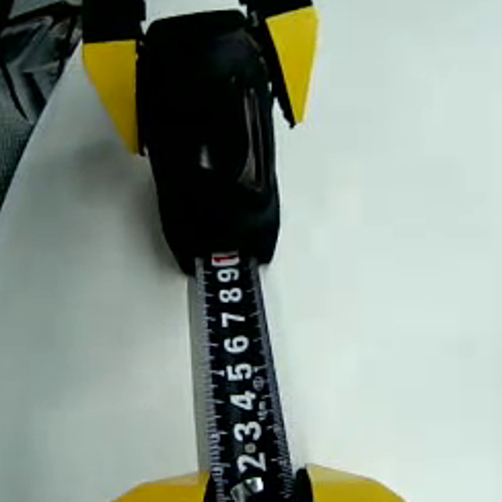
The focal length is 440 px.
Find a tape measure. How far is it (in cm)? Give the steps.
Pixel: (239, 385)
Endpoints: (204, 400), (276, 390)
Size in pixels = √((276 - 204)² + (400 - 390)²) = 73 px
Actual size ≈ 2.3 cm
Depth = focal length × actual size / size in pixels = 440 × 2.3 / 73 = 13.9 cm
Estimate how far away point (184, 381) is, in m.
0.147
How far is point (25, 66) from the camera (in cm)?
110.9
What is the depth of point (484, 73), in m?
0.274
